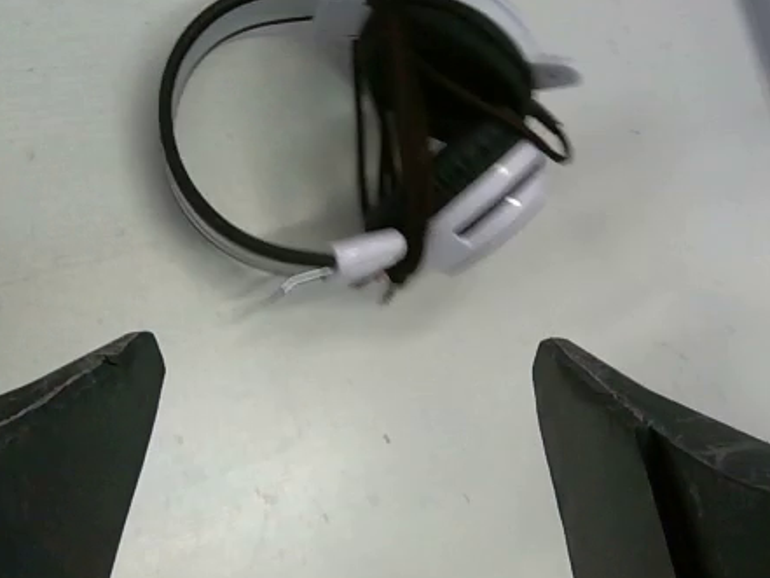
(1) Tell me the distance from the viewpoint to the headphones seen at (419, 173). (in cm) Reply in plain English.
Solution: The headphones seen at (419, 173) sits about 31.5 centimeters away.
